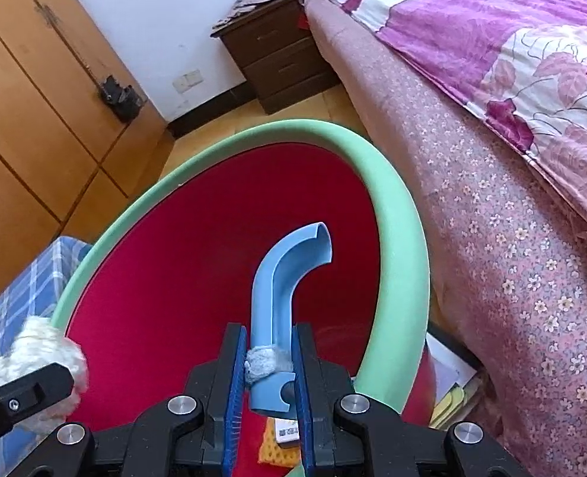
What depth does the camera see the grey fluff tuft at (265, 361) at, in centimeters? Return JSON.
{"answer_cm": 10.3}
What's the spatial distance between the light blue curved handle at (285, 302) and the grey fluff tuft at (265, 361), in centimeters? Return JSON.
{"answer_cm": 2.6}
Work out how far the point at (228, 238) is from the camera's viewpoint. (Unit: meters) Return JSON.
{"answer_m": 0.290}
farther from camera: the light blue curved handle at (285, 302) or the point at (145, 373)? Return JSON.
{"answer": "point at (145, 373)"}
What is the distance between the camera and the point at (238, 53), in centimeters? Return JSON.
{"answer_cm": 155.9}
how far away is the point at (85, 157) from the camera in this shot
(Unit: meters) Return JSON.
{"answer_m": 1.337}
